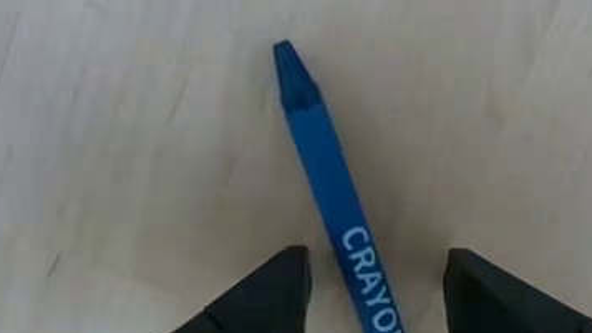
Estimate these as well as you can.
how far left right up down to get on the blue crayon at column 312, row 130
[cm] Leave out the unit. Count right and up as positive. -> [-1.3, 3.1]
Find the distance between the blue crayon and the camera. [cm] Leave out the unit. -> 9.8
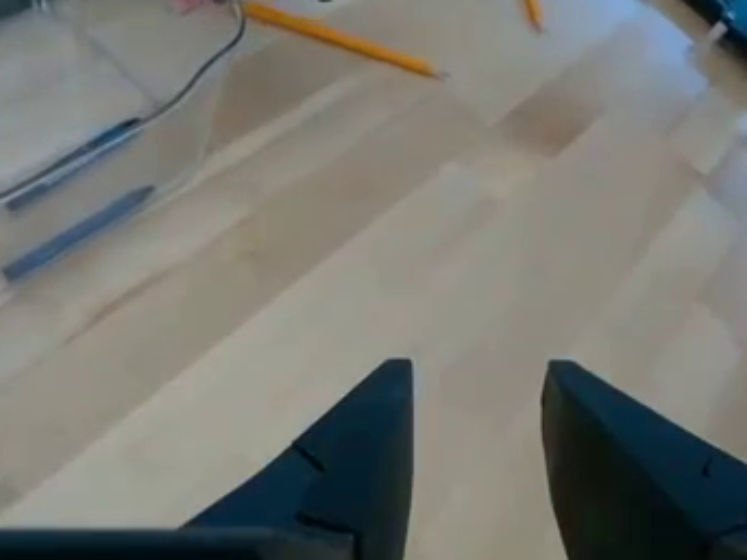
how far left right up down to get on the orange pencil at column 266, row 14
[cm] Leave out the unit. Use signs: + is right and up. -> [-11.2, 6.3]
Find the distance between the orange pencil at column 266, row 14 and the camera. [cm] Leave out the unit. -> 48.8
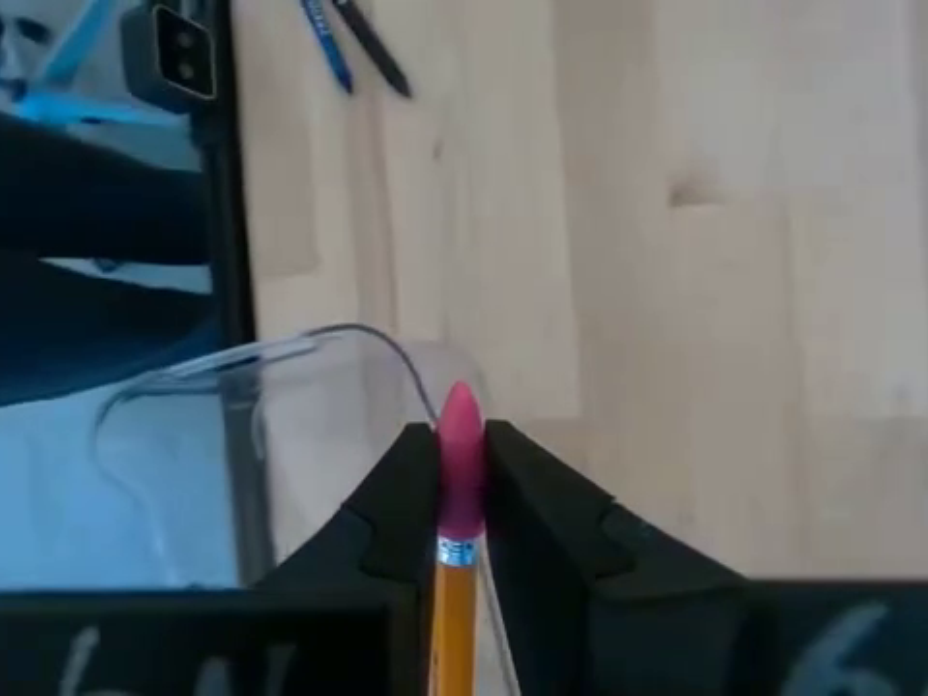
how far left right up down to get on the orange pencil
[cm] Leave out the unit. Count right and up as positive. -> [-0.2, 0.8]
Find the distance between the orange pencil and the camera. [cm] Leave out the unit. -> 10.1
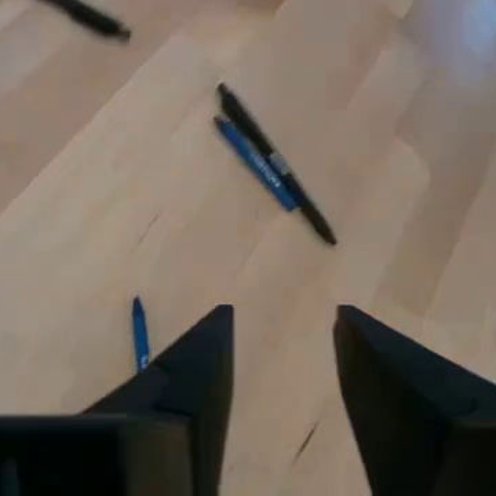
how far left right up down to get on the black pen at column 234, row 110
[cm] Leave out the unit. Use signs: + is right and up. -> [-1.6, 4.1]
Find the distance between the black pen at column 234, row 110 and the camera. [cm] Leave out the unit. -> 32.9
